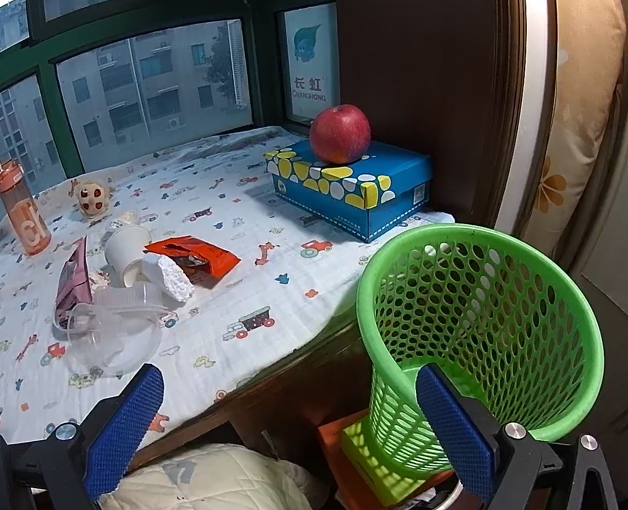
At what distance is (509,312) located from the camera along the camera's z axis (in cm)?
35.4

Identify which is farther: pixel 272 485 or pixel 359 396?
pixel 359 396

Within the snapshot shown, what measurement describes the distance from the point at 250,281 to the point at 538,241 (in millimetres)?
666

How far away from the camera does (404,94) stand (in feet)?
1.401

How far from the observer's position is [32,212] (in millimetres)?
443

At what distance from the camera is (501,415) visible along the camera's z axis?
335 mm

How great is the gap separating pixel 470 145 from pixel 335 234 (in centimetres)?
23.5

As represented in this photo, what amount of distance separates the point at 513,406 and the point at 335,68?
1.092 m

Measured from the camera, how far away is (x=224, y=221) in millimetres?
493

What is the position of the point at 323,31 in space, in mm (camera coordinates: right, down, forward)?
(53, -799, 901)

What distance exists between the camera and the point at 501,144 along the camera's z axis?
1.182ft

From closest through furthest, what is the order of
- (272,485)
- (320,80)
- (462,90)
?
(272,485), (462,90), (320,80)

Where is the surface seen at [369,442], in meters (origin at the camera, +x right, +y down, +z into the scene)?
(0.082, 0.257, 0.372)

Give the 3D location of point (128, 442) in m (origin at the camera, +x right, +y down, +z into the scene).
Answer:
(-0.056, 0.057, 0.070)

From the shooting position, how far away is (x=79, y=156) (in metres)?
0.650

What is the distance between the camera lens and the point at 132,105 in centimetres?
68.8

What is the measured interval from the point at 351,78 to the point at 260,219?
30.6 centimetres

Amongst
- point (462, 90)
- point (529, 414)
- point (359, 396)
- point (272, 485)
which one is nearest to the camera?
point (529, 414)

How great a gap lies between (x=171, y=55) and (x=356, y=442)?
0.996 metres

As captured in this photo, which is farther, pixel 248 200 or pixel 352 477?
pixel 248 200

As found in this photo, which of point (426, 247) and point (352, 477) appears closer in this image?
point (426, 247)

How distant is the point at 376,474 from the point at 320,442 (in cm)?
15.5

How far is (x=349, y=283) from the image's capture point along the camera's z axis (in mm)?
344
